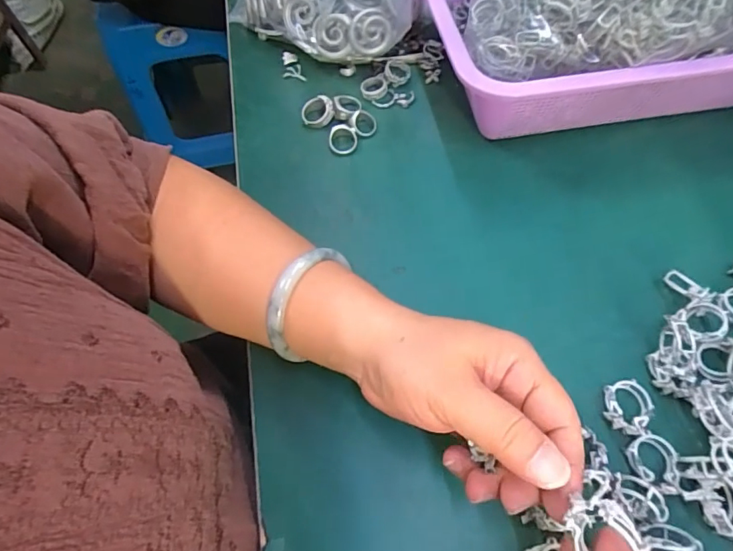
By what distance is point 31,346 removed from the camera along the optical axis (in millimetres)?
177

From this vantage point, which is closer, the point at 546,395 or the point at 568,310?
the point at 546,395

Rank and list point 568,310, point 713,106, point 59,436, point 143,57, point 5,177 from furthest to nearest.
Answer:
1. point 143,57
2. point 713,106
3. point 568,310
4. point 5,177
5. point 59,436

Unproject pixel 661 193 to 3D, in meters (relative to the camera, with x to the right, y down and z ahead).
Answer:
(0.229, -0.064, 0.363)

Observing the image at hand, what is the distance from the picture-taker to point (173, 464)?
0.206 meters

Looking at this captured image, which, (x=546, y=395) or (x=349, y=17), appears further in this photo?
(x=349, y=17)

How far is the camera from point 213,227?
280mm

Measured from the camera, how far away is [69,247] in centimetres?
24.1

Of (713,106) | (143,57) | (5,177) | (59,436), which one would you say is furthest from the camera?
(143,57)

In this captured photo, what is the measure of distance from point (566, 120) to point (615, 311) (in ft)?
0.501

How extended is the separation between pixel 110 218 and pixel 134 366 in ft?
0.279

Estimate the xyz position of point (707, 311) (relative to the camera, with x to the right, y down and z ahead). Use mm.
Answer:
(216, 22, 300)

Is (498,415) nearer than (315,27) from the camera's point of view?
Yes

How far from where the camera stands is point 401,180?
14.73 inches

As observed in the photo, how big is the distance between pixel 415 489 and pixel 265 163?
0.858 feet

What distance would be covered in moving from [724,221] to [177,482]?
39.3 centimetres

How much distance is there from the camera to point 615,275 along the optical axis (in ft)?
1.107

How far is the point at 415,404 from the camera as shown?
215mm

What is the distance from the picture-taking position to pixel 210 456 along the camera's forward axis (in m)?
0.234

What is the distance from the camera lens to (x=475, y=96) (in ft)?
1.041

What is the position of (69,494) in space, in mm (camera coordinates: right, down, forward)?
(-100, 73, 169)

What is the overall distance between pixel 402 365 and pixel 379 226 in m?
0.158

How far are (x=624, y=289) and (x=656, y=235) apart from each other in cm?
5.5
